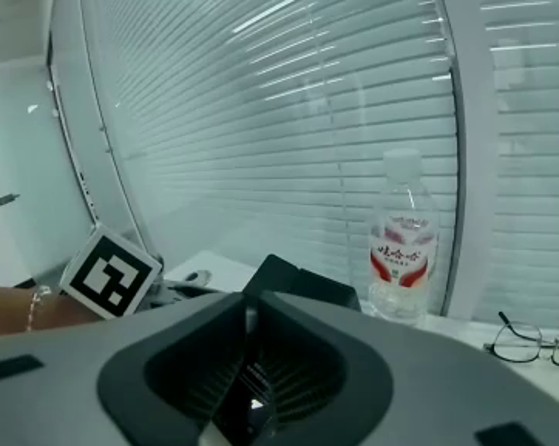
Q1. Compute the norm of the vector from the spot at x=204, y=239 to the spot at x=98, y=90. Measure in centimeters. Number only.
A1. 72

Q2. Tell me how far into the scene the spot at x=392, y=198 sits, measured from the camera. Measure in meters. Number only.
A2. 0.19

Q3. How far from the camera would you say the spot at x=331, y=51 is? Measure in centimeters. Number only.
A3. 23

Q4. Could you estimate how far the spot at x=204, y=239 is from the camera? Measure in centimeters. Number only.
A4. 60

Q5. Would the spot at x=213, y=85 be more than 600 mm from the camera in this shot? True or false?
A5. False.

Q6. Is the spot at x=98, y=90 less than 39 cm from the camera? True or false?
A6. False.

